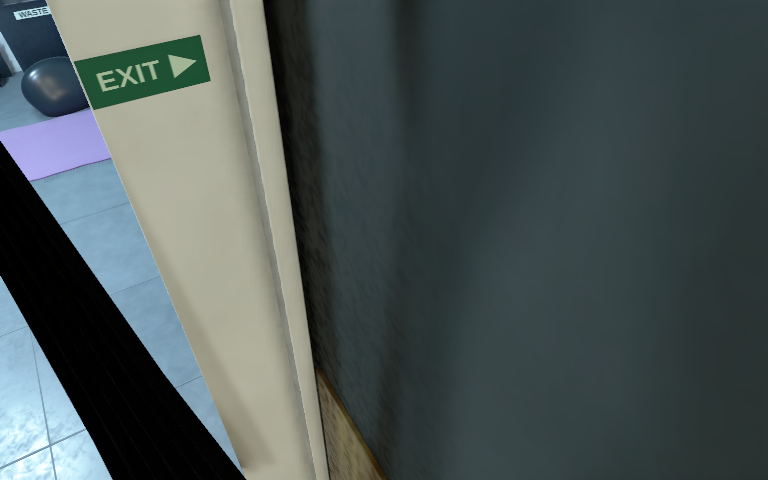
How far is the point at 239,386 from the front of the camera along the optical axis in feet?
3.67

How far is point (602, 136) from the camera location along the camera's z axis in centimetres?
27.5

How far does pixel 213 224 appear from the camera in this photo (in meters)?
0.82

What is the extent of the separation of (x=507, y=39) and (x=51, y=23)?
12.716 feet

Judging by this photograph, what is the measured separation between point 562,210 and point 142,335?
223.6 cm

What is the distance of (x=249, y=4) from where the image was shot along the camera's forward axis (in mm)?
593

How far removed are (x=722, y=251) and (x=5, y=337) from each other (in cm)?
263.0

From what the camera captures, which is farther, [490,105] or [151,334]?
[151,334]

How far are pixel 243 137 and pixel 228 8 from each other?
197 millimetres

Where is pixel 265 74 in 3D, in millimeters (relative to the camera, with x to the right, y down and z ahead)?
(-145, -203, 655)

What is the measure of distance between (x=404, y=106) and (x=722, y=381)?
0.29 metres

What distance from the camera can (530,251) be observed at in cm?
36.2

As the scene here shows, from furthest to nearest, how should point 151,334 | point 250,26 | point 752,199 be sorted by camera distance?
point 151,334 > point 250,26 > point 752,199

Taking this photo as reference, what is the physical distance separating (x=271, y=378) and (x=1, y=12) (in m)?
3.25

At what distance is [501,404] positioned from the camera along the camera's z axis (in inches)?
18.87

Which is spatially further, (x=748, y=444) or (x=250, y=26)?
(x=250, y=26)

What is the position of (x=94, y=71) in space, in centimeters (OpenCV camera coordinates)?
(-32.4, -18.8, 59.7)

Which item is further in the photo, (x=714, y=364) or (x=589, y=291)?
(x=589, y=291)

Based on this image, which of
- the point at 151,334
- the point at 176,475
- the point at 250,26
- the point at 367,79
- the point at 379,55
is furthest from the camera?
the point at 151,334

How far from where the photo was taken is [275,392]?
1.21m

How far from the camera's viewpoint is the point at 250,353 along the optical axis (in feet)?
3.51

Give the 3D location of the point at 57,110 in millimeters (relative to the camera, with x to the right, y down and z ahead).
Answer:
(-2043, -810, 3340)

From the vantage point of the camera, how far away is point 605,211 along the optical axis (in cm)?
29.2
